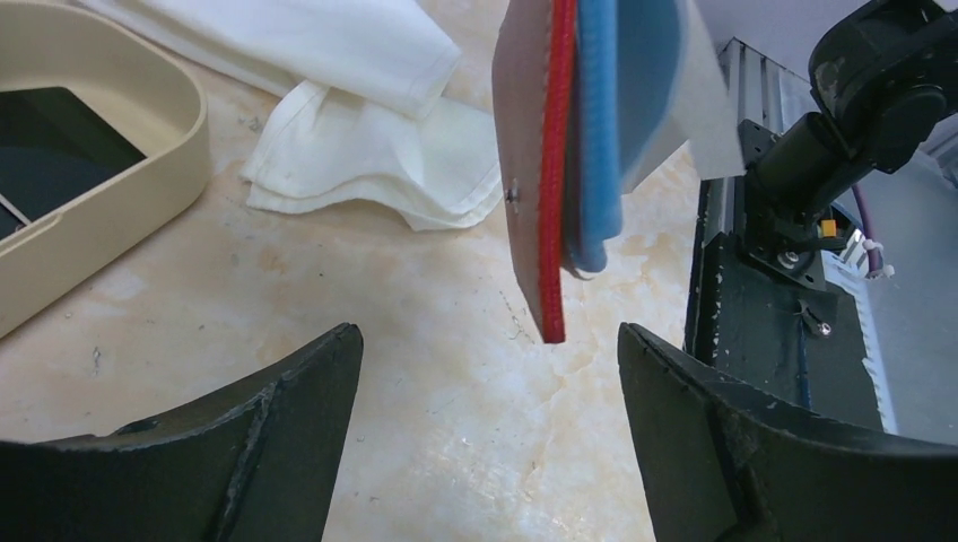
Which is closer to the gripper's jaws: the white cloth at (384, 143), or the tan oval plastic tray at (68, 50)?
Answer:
The white cloth.
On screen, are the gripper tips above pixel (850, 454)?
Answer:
Yes.
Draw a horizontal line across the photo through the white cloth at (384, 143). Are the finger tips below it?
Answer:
Yes.
